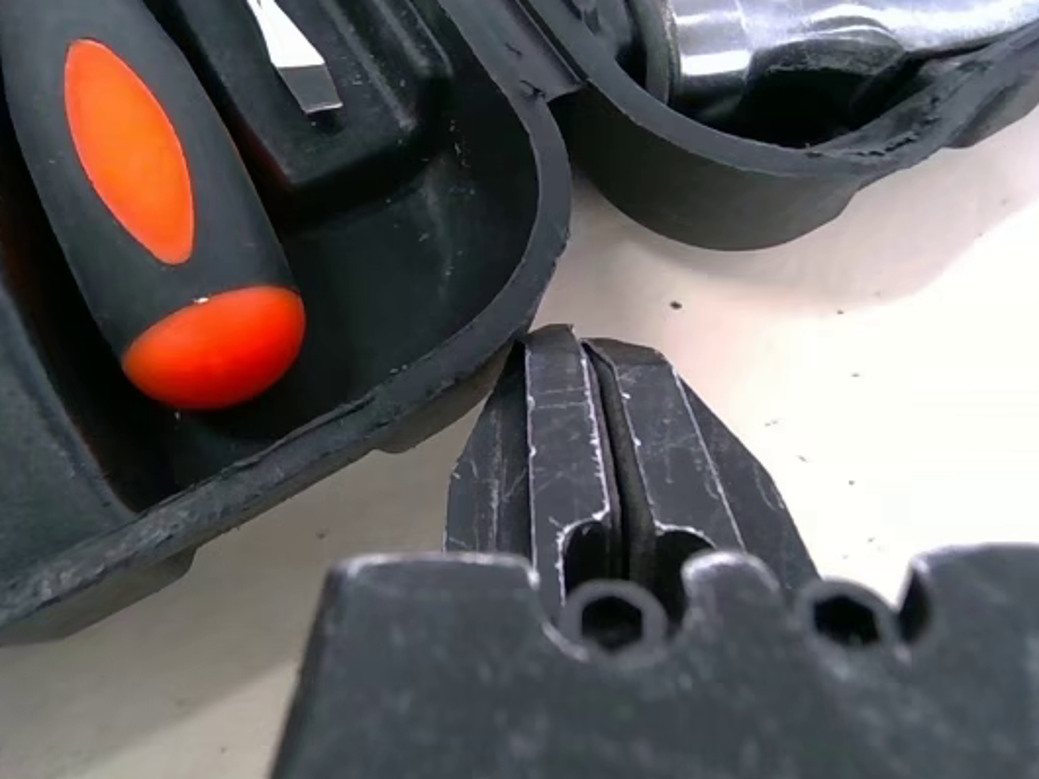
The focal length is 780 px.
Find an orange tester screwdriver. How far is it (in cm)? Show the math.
Pixel: (163, 228)
Endpoints: (25, 160), (197, 81)
Size in the image = sqrt((197 - 25)^2 + (160 - 81)^2) = 189 px
Actual size ≈ 2.3 cm
Depth = focal length * actual size / size in the image = 780 * 2.3 / 189 = 9.5 cm
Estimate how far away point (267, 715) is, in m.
0.096
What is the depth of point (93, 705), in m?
0.096
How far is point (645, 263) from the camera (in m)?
0.128
